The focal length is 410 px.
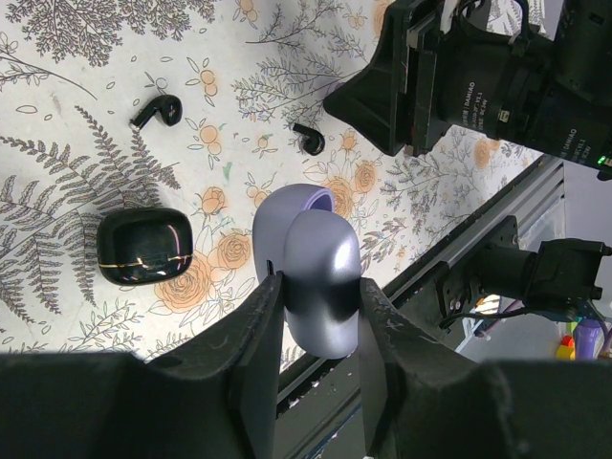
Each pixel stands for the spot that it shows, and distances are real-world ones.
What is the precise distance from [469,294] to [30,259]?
45.8cm

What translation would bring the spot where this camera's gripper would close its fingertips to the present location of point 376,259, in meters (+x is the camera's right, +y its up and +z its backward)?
(0.065, -0.009, -0.253)

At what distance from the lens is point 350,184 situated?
0.369 metres

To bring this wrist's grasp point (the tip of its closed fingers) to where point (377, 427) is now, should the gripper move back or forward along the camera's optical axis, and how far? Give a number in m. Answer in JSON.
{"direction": "back", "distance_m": 0.072}

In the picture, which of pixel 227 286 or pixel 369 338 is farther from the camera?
pixel 227 286

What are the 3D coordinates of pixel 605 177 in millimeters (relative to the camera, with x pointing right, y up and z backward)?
(167, 29, -219)

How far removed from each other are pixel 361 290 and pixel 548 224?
68.5cm

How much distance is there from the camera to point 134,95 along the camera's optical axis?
246 mm

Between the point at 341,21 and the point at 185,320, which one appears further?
the point at 341,21

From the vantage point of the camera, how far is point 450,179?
1.553 ft

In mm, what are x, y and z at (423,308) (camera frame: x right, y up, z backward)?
(133, -89, -457)

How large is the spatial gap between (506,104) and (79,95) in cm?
23.4

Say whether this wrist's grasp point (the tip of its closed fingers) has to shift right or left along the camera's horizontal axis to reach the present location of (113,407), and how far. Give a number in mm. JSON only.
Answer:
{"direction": "left", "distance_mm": 20}

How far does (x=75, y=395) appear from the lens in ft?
0.107

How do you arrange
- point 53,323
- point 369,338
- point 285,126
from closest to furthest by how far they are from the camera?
point 369,338
point 53,323
point 285,126

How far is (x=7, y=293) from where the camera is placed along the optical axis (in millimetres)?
217

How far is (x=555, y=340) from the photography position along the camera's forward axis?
0.768m

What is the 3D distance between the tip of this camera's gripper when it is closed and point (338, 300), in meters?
0.014

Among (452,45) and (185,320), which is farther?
(185,320)

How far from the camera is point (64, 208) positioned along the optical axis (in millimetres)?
229

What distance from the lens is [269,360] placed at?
0.296ft

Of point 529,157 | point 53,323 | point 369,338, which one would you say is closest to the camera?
point 369,338

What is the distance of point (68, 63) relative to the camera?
0.223m

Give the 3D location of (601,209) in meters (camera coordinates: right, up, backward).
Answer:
(0.516, 0.034, -0.686)

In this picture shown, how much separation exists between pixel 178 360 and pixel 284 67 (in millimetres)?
277

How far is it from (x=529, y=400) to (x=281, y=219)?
125 millimetres

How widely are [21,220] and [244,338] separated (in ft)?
0.617
